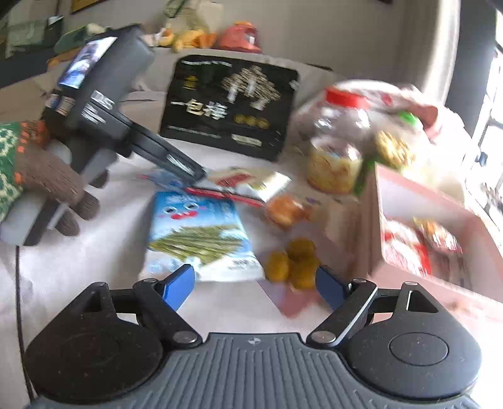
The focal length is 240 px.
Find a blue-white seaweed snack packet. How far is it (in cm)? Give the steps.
Position in the image: (200, 232)
Opposite edges: (149, 234), (248, 238)
Size in the image = √((248 - 149)² + (238 - 234)²) = 99 px
Actual size ≈ 8.8 cm
Depth = focal length · actual size / size in the image = 240 · 8.8 / 99 = 21.3 cm
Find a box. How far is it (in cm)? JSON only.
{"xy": [390, 195], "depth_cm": 28.2}
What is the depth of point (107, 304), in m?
0.065
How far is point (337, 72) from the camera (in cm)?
92.8
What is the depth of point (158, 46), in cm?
95.1
